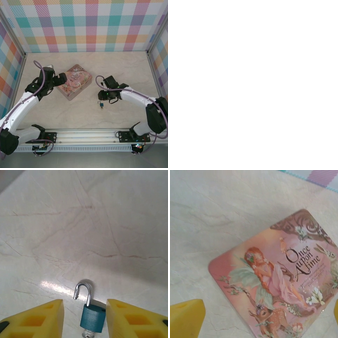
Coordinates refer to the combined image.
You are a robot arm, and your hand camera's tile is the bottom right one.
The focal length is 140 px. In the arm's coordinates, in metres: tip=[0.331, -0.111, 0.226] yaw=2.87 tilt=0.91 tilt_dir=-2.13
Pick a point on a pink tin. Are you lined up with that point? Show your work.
Pink tin: at (281, 275)
Going straight down, the gripper lands at: (240, 310)
Offset right in the image ≈ 0.064 m
Offset up in the image ≈ 0.056 m
Image right, in the arm's axes = (cos(yaw), sin(yaw)) = (cos(2.87), sin(2.87)) = (-0.963, 0.268)
Image up, in the arm's axes = (-sin(yaw), cos(yaw)) = (-0.268, -0.963)
Move = offset right × image right + offset up × image up = 0.064 × (-0.963, 0.268) + 0.056 × (-0.268, -0.963) = (-0.077, -0.037) m
New position = tip + move = (0.331, -0.111) + (-0.077, -0.037) = (0.254, -0.148) m
Length of the move = √((-0.077)² + (-0.037)²) = 0.085 m
Lined up (within 0.02 m)? 0.085 ≥ 0.02, so no
